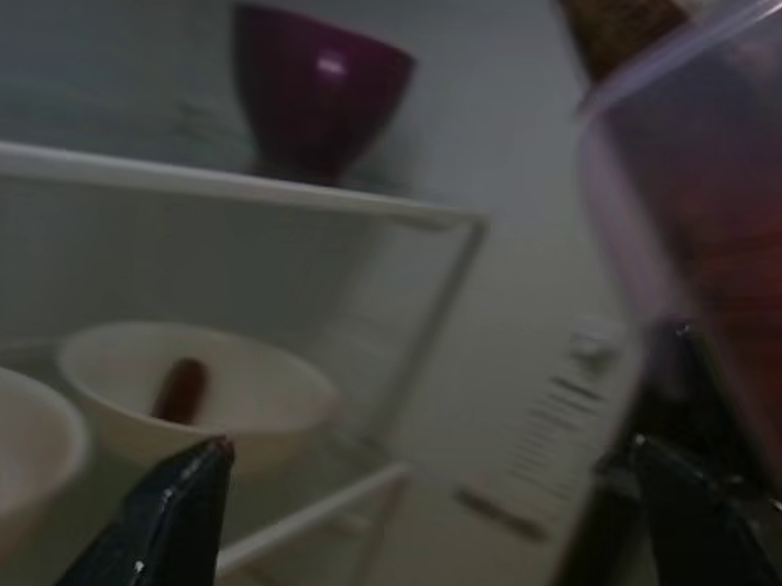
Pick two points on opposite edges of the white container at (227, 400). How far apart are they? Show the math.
Physical span ≈ 14.5 cm
Edge pixels: (72, 385), (334, 412)
Apparent span = √((334 - 72)² + (412 - 385)²) = 263 px
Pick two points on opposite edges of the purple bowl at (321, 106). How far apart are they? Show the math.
Physical span ≈ 8.8 cm
Edge pixels: (237, 79), (384, 127)
Apparent span = √((384 - 237)² + (127 - 79)²) = 155 px
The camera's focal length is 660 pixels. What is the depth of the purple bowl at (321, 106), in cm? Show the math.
Depth = focal length × physical span / apparent span = 660 × 8.8 / 155 = 37.5 cm
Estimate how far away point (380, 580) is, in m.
0.507
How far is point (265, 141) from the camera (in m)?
0.387
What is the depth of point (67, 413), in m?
0.319
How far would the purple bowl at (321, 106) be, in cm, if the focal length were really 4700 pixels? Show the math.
Depth = focal length × physical span / apparent span = 4700 × 8.8 / 155 = 266.8 cm
